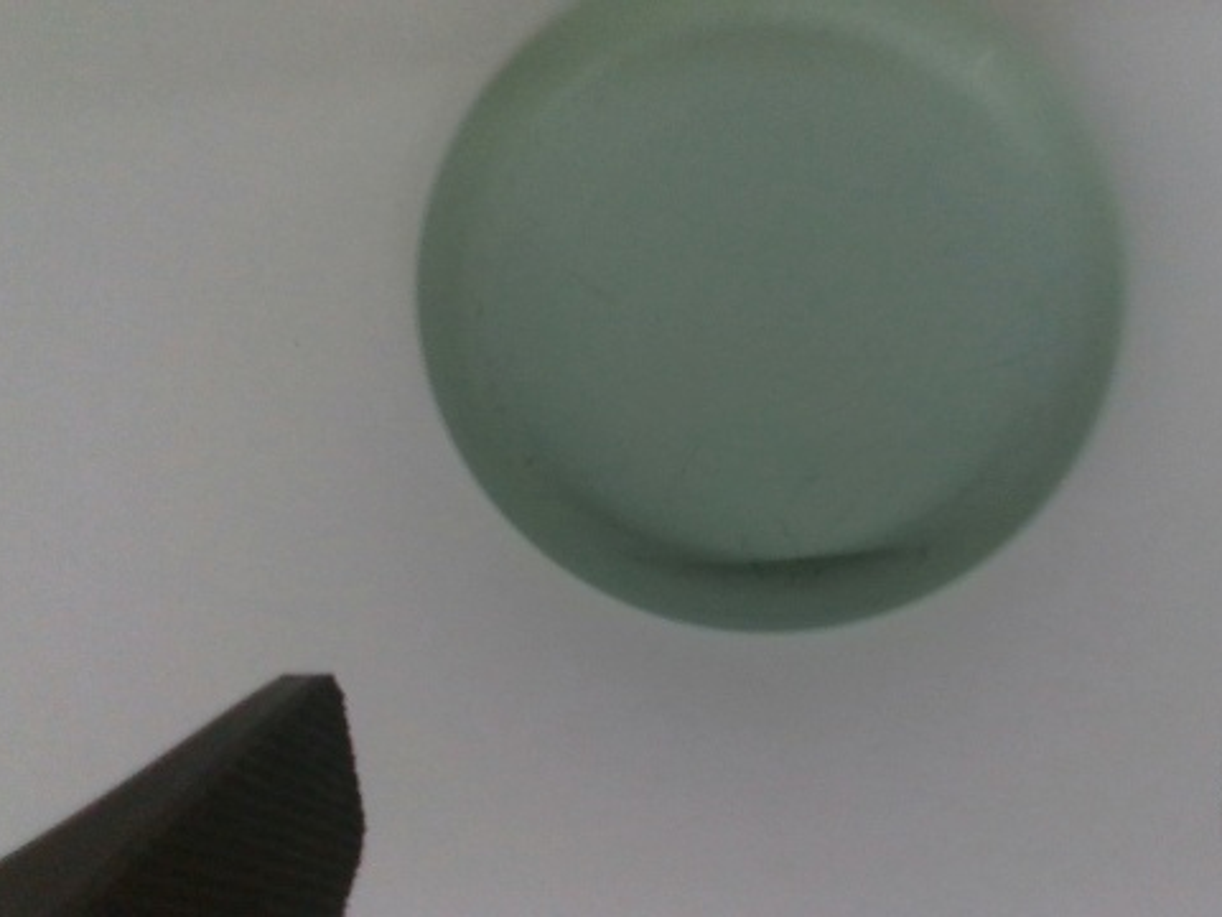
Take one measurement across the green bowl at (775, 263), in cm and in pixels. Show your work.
Physical span ~ 18.8 cm
Edge pixels: (421, 314), (1118, 314)
Span in pixels = 1118 - 421 = 697 px
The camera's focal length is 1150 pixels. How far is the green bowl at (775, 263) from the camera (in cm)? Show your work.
Depth = focal length * physical span / span in pixels = 1150 * 18.8 / 697 = 31.0 cm
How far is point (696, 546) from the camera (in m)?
0.309
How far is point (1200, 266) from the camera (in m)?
0.317
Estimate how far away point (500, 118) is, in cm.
31.8
